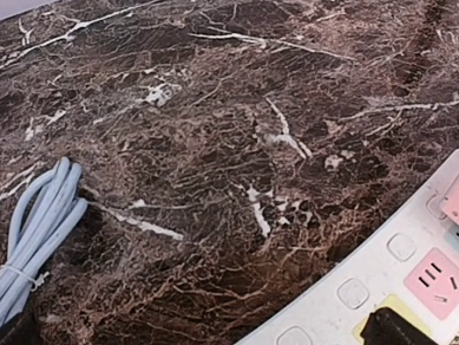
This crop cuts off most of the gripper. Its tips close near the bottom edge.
Query: Please estimate the fingertips' distance from the white power strip.
Result: Around 16.1 cm, I'd say.
